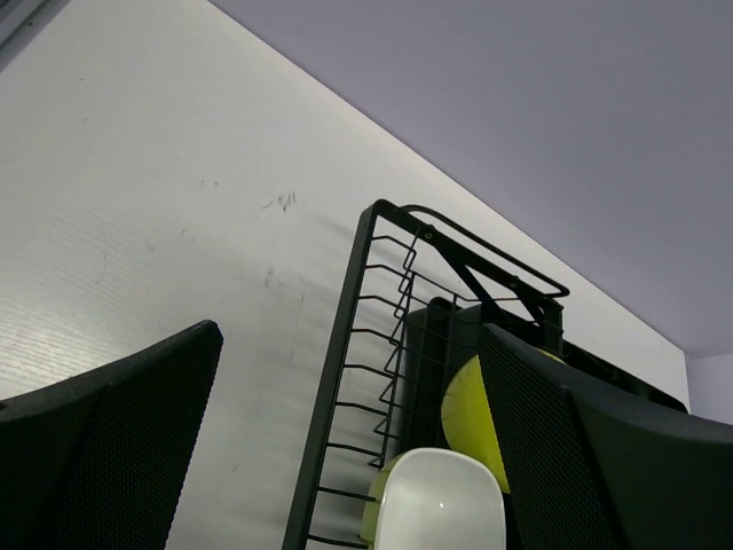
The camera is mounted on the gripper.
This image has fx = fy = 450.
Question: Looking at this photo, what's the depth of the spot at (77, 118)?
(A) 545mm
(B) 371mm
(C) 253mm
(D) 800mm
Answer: B

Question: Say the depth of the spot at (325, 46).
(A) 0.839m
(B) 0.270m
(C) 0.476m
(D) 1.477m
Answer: C

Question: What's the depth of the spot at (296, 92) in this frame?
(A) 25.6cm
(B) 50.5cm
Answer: B

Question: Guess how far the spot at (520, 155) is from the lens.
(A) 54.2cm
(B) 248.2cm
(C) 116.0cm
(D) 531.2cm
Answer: A

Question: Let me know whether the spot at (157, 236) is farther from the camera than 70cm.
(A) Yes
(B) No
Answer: B

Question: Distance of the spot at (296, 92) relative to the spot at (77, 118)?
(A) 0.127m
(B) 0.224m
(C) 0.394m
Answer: B

